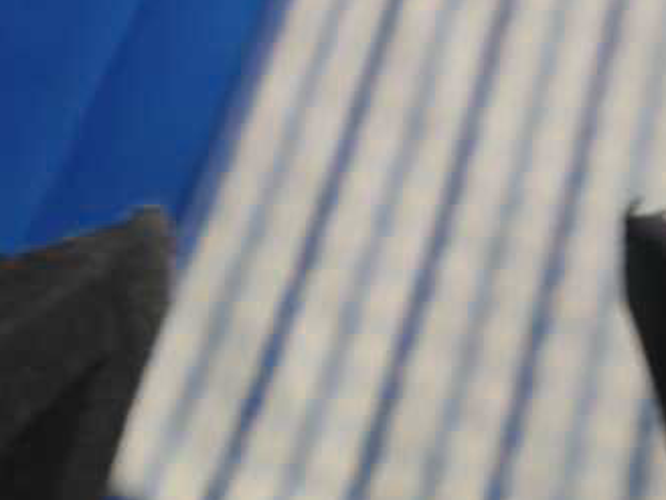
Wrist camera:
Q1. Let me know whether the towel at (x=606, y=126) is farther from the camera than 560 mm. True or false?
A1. False

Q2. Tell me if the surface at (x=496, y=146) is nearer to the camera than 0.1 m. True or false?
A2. False

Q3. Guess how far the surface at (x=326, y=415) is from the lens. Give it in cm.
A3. Around 26.1 cm.

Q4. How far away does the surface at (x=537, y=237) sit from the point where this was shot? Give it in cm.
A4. It's 26.6 cm away.

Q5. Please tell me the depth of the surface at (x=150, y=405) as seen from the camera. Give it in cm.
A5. Its depth is about 26.7 cm.

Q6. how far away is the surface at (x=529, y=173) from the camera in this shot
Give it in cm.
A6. It's about 27.2 cm away.

